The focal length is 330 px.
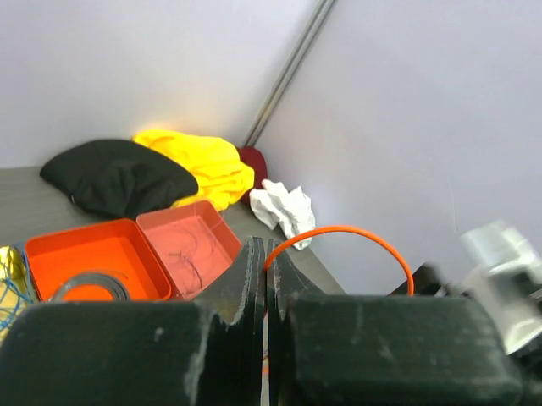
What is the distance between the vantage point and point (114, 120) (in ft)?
2.381

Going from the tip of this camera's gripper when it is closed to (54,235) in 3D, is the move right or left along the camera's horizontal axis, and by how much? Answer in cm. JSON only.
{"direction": "left", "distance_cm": 36.3}

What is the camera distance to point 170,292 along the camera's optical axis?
1.914 feet

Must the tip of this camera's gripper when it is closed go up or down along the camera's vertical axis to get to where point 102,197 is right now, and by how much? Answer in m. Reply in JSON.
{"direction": "up", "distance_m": 0.032}

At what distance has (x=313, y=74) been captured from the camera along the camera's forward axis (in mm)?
887

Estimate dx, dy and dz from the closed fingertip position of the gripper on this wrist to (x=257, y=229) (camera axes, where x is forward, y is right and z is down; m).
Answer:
(0.729, -0.036, 0.047)

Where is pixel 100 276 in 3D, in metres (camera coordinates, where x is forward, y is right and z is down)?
(0.592, -0.307, 0.128)

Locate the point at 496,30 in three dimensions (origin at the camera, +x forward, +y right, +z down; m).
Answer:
(0.609, 0.417, -0.324)

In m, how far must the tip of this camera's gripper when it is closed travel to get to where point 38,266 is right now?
0.572

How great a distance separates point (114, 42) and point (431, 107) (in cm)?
64.4

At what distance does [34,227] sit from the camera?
60.3cm

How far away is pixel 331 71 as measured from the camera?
849 millimetres

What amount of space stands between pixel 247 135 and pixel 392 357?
3.484 feet

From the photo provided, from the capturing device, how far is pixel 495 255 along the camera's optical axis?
7.68 inches

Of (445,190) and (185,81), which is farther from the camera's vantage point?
(185,81)

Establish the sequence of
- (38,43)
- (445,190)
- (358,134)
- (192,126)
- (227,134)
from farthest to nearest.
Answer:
1. (227,134)
2. (192,126)
3. (358,134)
4. (445,190)
5. (38,43)

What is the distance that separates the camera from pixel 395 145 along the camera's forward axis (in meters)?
0.773

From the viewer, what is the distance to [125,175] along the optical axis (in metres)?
0.683

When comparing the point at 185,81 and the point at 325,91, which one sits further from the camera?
the point at 325,91

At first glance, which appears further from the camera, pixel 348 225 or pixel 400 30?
pixel 348 225

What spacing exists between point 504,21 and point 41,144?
3.000 feet

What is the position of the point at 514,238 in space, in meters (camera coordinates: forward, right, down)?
(0.198, 0.146, 0.020)

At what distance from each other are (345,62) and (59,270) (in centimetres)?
76.3

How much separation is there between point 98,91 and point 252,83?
396 mm

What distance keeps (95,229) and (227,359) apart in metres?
0.641

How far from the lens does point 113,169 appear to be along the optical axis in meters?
0.682

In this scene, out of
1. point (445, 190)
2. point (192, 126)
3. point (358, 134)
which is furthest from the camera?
point (192, 126)
